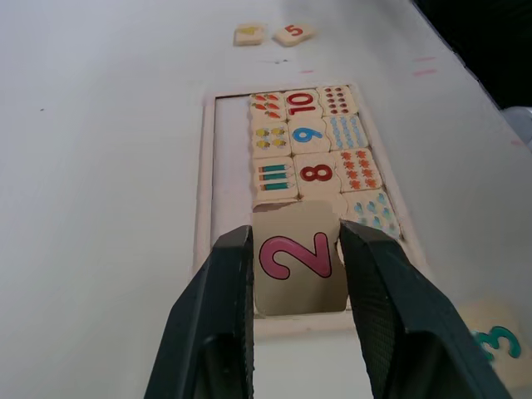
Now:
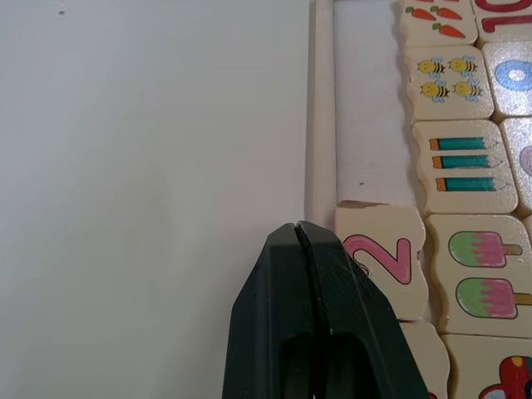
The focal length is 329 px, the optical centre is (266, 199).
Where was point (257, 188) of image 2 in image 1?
[171, 199]
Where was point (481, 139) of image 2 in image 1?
[283, 165]
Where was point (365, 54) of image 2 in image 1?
[231, 128]
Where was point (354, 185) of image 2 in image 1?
[222, 192]
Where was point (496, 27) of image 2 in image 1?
[295, 112]
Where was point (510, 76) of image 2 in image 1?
[300, 135]
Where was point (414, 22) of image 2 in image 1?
[255, 110]
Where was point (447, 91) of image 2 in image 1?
[269, 144]
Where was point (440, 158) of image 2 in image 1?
[263, 175]
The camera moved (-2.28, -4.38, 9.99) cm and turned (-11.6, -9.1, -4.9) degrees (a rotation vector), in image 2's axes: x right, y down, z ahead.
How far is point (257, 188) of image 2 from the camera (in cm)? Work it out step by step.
In image 1: (171, 199)
Lens distortion: small
Without the rotation = (171, 199) rotated by (11.6, 9.1, 4.9) degrees = (227, 127)
Disparity in y = 127 - 188 = -61 px
Pixels from centre = 127 - 199 = -72 px
Depth = (focal length × move down - pixels from centre × move ahead) / disparity = (329 × (-4.38) - (-72) × 9.99) / (-61) = (-1441.02 - (-719.28)) / (-61) = -721.74 / (-61) = 11.8 cm
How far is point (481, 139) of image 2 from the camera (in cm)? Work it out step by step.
In image 1: (283, 165)
Lens distortion: small
Without the rotation = (283, 165) rotated by (11.6, 9.1, 4.9) degrees = (344, 98)
Disparity in x = 344 - 481 = -137 px
Pixels from centre = 344 - 266 = 78 px
Depth = (focal length × move right - pixels from centre × move ahead) / disparity = (329 × (-2.28) - 78 × 9.99) / (-137) = (-750.12 - 779.22) / (-137) = -1529.34 / (-137) = 11.2 cm
